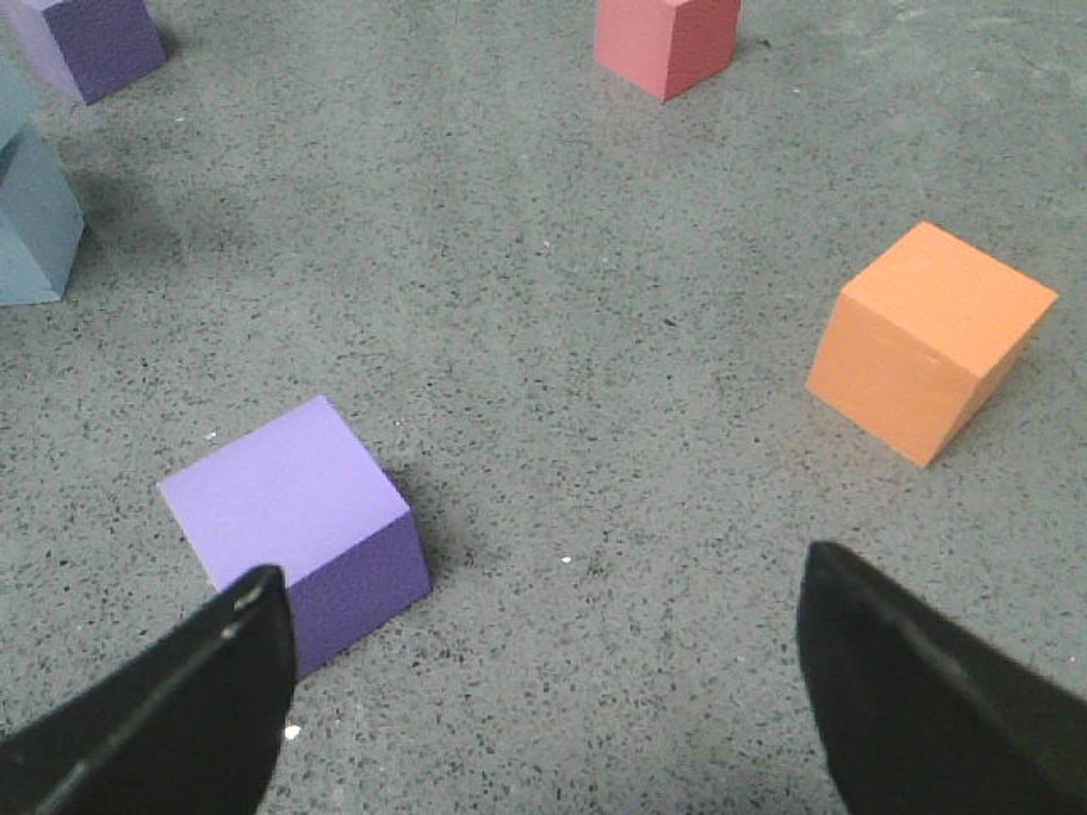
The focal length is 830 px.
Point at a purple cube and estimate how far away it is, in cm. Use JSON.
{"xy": [292, 496], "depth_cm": 27.2}
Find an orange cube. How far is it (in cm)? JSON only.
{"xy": [929, 326], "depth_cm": 31.4}
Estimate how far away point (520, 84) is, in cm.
52.3
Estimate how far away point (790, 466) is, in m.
0.349
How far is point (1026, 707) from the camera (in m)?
0.074
